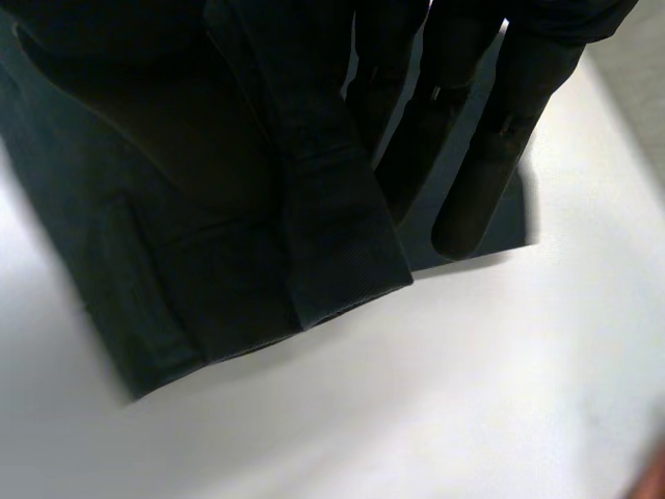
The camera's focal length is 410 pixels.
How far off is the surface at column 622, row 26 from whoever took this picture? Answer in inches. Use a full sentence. From where the picture was taken, the surface at column 622, row 26 is about 21.9 inches away.
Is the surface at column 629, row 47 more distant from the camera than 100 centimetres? No.
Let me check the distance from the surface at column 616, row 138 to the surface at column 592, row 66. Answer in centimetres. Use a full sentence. The distance separating the surface at column 616, row 138 and the surface at column 592, row 66 is roughly 15.8 centimetres.
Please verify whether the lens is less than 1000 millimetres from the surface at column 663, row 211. Yes.
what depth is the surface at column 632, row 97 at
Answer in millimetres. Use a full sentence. Measured from the camera, the surface at column 632, row 97 is 560 millimetres away.
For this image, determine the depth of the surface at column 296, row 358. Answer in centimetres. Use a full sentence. The estimated depth of the surface at column 296, row 358 from the camera is 22.4 centimetres.
